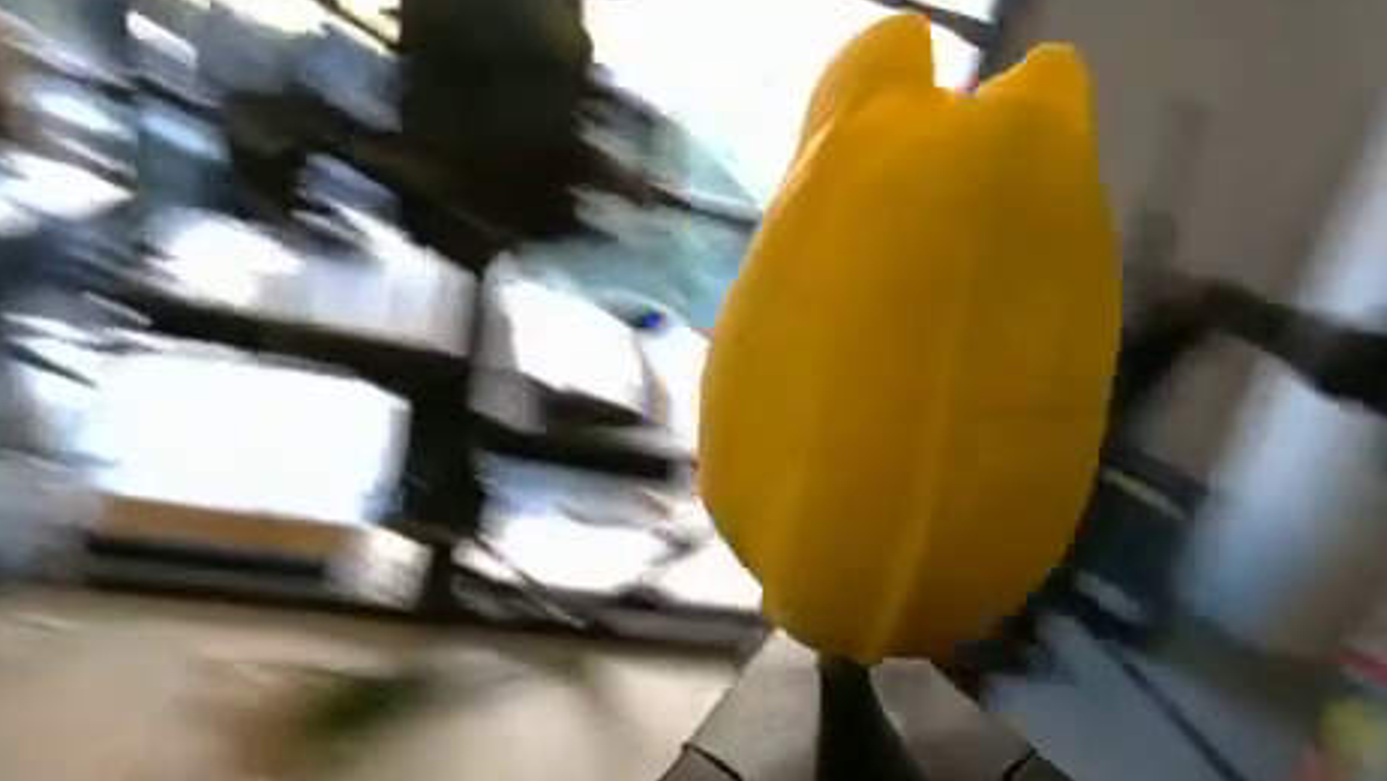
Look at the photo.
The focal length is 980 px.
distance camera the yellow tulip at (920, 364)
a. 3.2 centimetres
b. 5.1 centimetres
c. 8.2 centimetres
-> c
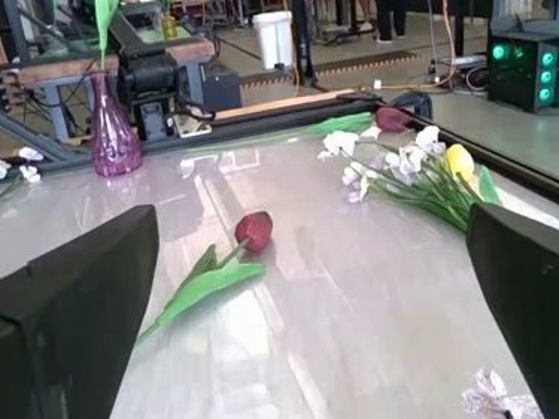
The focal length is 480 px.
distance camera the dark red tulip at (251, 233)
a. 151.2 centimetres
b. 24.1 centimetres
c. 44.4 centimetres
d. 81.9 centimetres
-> c
